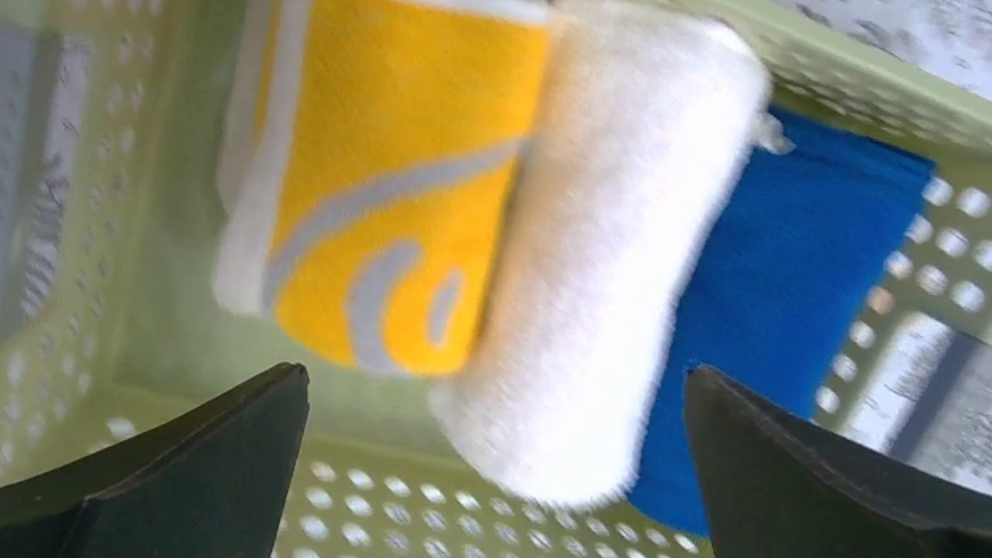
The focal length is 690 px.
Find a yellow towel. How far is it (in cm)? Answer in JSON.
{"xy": [402, 69], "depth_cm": 18.1}
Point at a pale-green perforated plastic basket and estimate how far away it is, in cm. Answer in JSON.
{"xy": [78, 361], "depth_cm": 22.4}
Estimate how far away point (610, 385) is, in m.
0.220
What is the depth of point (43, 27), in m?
0.150
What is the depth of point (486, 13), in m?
0.182
